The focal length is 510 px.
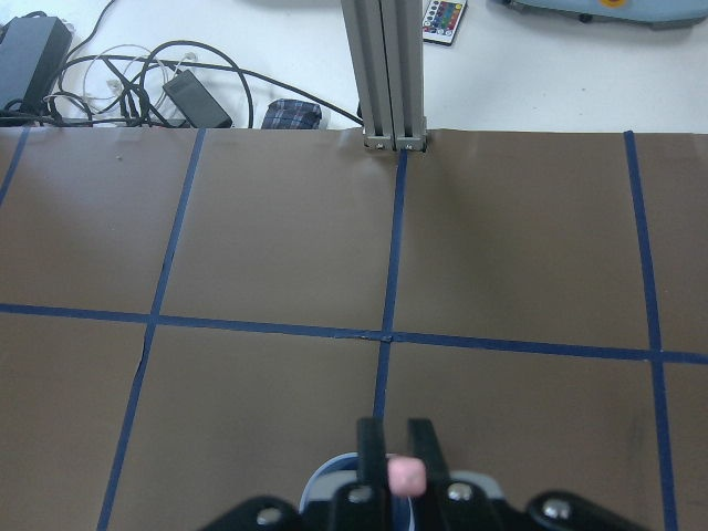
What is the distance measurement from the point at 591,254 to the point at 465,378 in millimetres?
172

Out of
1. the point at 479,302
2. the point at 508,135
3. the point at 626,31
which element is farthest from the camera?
the point at 626,31

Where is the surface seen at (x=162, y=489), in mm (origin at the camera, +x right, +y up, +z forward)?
(-177, -204, 468)

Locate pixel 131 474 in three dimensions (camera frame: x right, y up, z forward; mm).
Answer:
(-209, -194, 477)

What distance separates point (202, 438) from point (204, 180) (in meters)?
0.283

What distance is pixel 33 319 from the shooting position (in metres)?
0.553

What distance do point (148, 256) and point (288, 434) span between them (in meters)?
0.250

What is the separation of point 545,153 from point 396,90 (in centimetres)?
18.0

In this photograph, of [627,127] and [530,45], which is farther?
[530,45]

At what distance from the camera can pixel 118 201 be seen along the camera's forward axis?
59.5cm

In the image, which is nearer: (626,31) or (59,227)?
(59,227)

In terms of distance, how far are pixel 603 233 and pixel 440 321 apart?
18.1cm

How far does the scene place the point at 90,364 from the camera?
52.4 cm

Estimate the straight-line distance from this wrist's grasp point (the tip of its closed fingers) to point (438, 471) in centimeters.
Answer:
3.6

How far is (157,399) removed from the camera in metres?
0.500

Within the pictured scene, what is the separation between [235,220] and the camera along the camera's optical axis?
0.564 meters

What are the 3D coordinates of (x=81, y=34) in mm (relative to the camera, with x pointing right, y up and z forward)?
(-430, 361, 801)

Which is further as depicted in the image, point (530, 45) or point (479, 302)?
point (530, 45)

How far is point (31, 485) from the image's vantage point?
1.594 feet

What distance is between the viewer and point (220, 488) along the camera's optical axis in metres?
0.461

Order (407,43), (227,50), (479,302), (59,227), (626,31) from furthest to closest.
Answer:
(227,50), (626,31), (59,227), (479,302), (407,43)

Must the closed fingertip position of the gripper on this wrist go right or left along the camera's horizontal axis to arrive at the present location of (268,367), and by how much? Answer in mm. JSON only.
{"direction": "left", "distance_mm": 97}

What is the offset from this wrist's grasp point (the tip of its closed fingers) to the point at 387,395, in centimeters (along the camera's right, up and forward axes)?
(1.7, -6.1, 31.2)

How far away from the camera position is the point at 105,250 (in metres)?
0.572

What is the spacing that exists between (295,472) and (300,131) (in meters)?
0.368

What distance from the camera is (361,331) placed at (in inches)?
19.61

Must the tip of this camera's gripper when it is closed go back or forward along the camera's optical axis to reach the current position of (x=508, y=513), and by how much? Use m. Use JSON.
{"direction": "back", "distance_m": 0.045}
